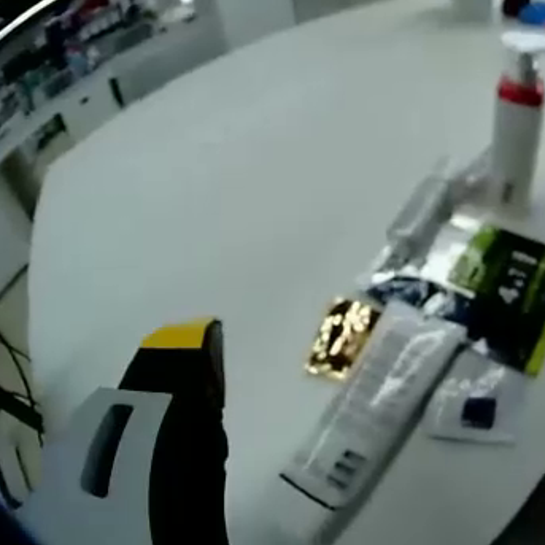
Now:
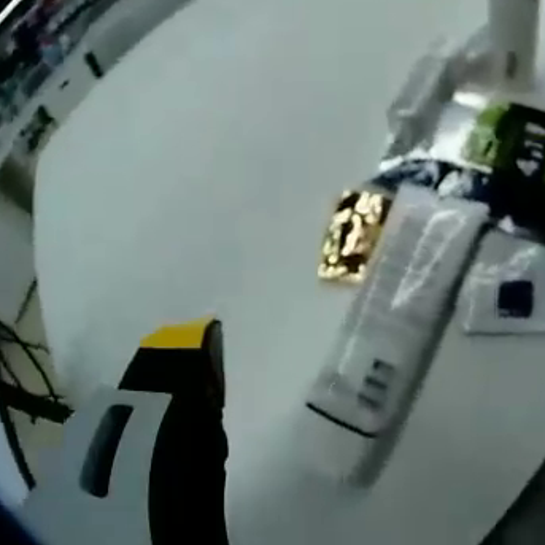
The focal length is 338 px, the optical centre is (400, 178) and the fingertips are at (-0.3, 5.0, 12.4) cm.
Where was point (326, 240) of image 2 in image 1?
[316, 339]
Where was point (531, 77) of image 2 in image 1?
[526, 200]
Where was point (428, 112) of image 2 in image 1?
[424, 232]
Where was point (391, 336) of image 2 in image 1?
[364, 432]
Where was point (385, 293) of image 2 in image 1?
[363, 395]
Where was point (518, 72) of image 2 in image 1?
[514, 197]
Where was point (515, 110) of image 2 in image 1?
[505, 238]
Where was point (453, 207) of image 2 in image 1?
[434, 328]
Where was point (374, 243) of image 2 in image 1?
[359, 350]
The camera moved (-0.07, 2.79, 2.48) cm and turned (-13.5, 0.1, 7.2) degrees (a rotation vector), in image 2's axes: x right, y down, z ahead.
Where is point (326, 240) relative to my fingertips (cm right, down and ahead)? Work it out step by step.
Match in image 1: (316, 339)
Lens distortion: too large to triangulate
Estimated depth ~ 22.0 cm
Right of the camera ~ -4.9 cm
Down from the camera ~ 4.2 cm
From the fingertips = (right, down, depth) - fingertips = (-4.9, 4.2, 22.0) - (-0.3, 5.0, 12.4) = (-4.6, -0.8, 9.6) cm
Between the fingers? no
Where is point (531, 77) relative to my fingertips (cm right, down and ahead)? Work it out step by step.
Match in image 1: (526, 200)
Lens distortion: too large to triangulate
Estimated depth ~ 27.2 cm
Right of the camera ~ 11.5 cm
Down from the camera ~ -8.9 cm
From the fingertips = (right, down, depth) - fingertips = (11.5, -8.9, 27.2) - (-0.3, 5.0, 12.4) = (11.8, -13.9, 14.8) cm
Between the fingers? no
